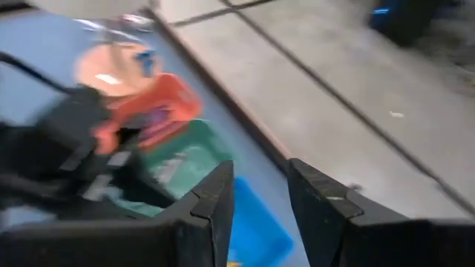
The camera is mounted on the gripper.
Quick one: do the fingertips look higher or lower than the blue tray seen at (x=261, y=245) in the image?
higher

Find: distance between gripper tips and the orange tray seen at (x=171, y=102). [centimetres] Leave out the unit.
35.3

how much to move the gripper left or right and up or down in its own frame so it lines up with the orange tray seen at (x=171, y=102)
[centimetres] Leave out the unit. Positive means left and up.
[12.7, -4.7]

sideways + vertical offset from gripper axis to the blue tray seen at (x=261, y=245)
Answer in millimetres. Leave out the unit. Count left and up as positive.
[-24, -203]

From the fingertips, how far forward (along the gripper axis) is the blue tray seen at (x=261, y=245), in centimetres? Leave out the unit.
15.6

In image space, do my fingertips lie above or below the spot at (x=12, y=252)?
above

